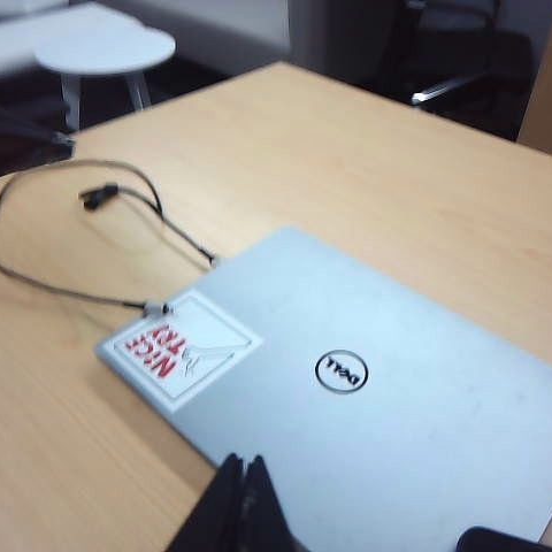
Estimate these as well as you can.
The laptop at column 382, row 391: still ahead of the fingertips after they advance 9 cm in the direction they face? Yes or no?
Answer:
Yes
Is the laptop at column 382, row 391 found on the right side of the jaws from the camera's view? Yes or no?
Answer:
Yes
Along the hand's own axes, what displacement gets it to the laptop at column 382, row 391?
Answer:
Right: 6.7 cm, then down: 19.2 cm, then forward: 22.1 cm
